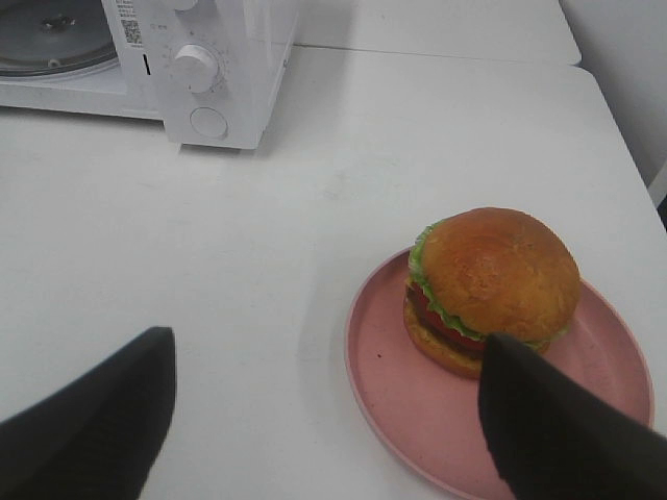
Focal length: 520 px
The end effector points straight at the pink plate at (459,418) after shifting 8.8 cm to the right and 17.2 cm down.
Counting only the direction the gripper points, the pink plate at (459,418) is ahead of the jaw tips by 18.1 cm.
